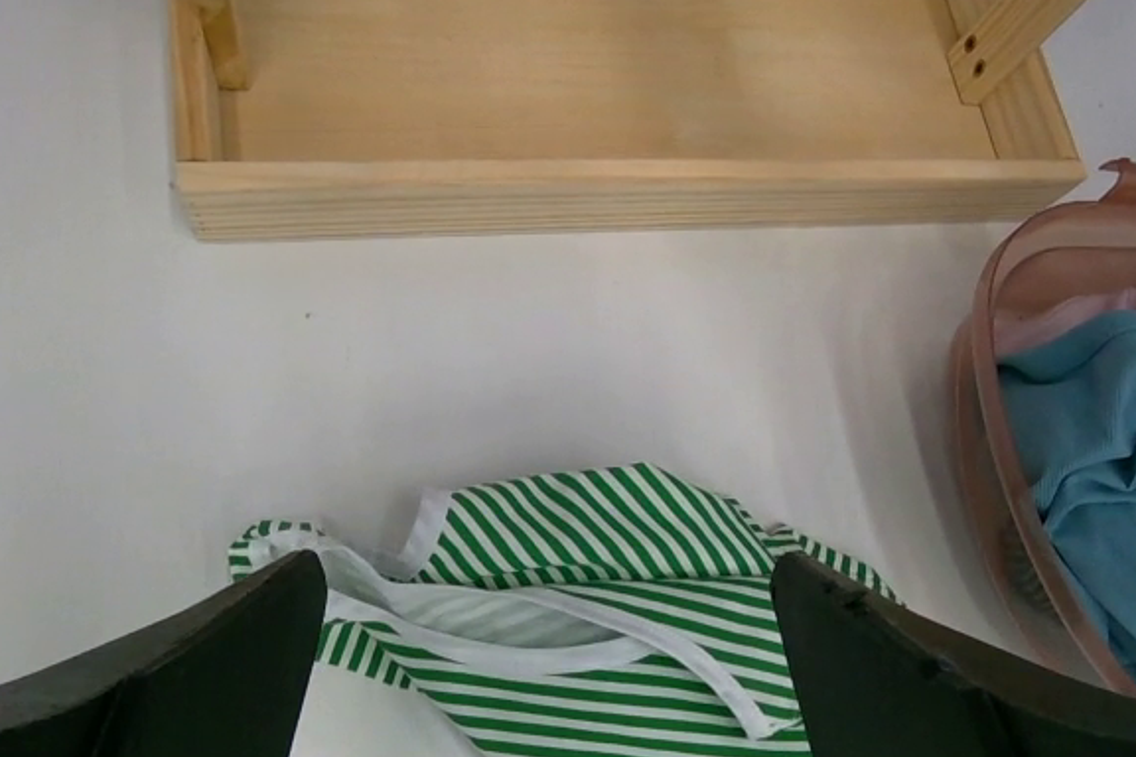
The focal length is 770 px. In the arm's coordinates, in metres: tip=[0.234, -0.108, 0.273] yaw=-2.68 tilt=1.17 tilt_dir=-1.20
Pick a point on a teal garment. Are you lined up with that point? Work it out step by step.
Teal garment: pixel (1099, 399)
Spot straight below the gripper: (452, 648)
Offset right in the image ≈ 0.302 m
Offset up in the image ≈ 0.121 m
Image right, in the arm's axes = (cos(yaw), sin(yaw)) = (cos(-2.68), sin(-2.68)) = (-0.895, -0.445)
Image up, in the arm's axes = (-sin(yaw), cos(yaw)) = (0.445, -0.895)
Move = offset right · image right + offset up · image up = 0.302 · (-0.895, -0.445) + 0.121 · (0.445, -0.895) = (-0.216, -0.243) m
Target = tip + move = (0.234, -0.108) + (-0.216, -0.243) = (0.018, -0.351) m
Length of the move = √((-0.216)² + (-0.243)²) = 0.325 m
Lined up (within 0.02 m)? 0.325 ≥ 0.02, so no
